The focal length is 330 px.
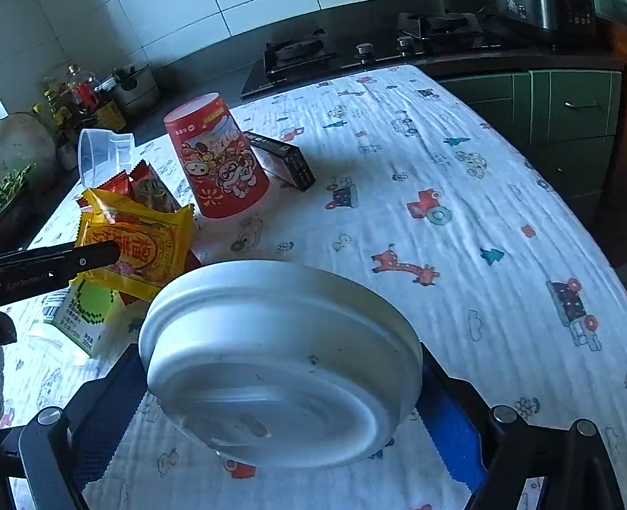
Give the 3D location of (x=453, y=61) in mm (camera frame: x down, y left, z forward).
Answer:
(-415, -316, 593)

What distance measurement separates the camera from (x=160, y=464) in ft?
0.52

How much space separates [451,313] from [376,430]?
0.406 ft

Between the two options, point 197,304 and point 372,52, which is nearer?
point 197,304

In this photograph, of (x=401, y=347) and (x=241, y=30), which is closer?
(x=401, y=347)

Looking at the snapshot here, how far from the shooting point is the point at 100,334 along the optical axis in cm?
24.9

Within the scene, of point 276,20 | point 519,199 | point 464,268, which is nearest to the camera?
point 464,268

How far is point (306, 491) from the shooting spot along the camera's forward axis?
0.451ft

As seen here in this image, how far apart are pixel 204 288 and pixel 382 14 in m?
1.21

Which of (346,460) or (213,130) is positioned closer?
(346,460)

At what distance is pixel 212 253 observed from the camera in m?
0.29

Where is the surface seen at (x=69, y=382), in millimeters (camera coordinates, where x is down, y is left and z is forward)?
(114, 211, 220)

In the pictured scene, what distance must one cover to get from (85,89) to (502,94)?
3.687ft

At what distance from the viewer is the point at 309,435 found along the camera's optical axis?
3.67 inches

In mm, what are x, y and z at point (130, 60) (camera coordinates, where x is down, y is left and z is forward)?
(-739, 660, 958)

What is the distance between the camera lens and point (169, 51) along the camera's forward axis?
38.03 inches

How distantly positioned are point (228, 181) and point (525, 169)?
0.28 m

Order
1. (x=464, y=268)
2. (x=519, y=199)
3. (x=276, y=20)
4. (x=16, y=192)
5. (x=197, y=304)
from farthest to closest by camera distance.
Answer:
(x=276, y=20) > (x=16, y=192) > (x=519, y=199) > (x=464, y=268) > (x=197, y=304)

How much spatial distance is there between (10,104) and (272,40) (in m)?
0.91

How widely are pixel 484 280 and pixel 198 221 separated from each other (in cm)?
27.5

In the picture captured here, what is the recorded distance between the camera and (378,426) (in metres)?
0.09

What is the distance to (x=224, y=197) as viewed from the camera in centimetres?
29.3

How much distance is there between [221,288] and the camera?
82mm
